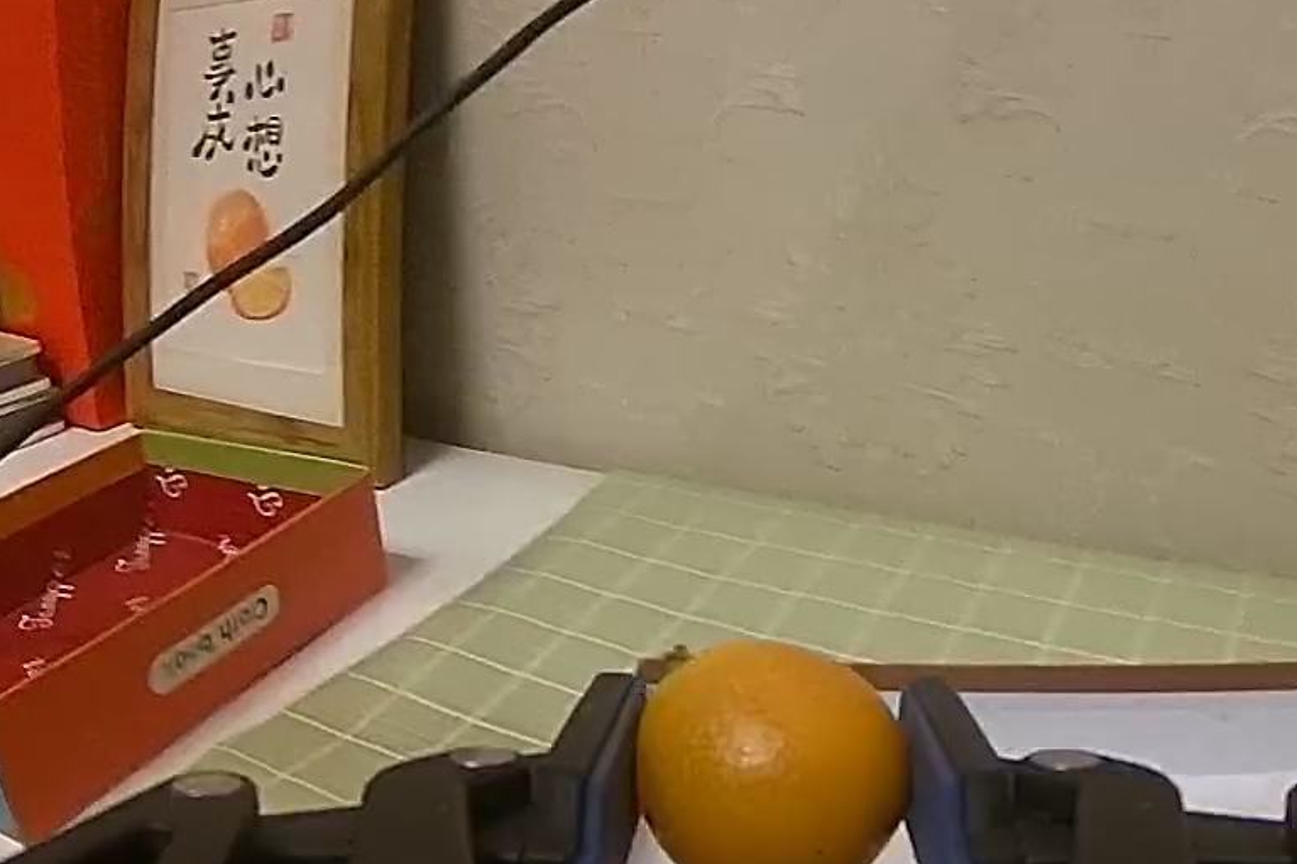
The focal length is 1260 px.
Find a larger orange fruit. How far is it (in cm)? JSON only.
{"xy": [775, 766], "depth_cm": 12.9}
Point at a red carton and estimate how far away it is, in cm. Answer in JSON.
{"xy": [5, 645], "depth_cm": 50.3}
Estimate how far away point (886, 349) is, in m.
0.633
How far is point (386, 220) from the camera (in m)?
0.670
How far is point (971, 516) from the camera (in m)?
0.641
